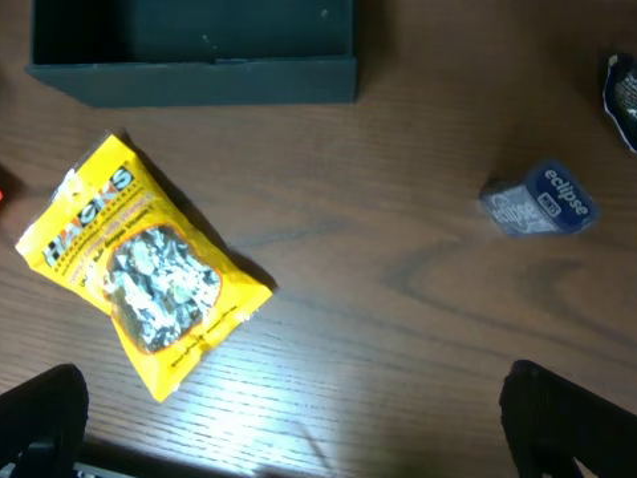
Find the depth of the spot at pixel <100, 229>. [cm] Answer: 29.3 cm
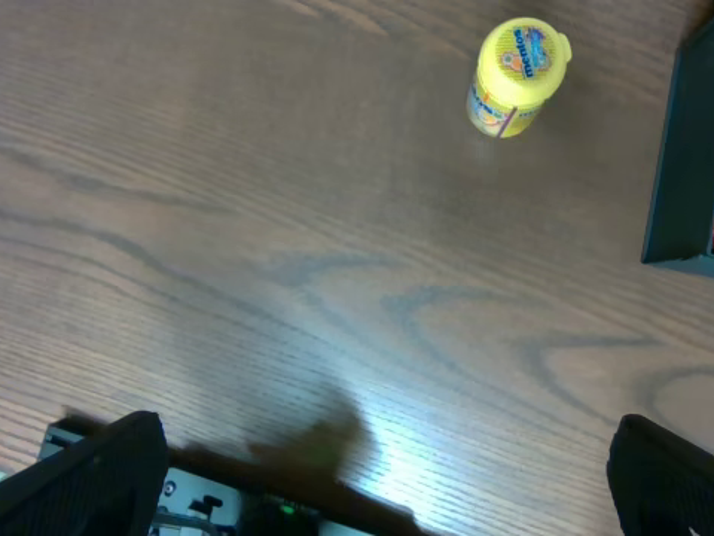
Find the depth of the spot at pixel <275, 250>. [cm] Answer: 40.4 cm
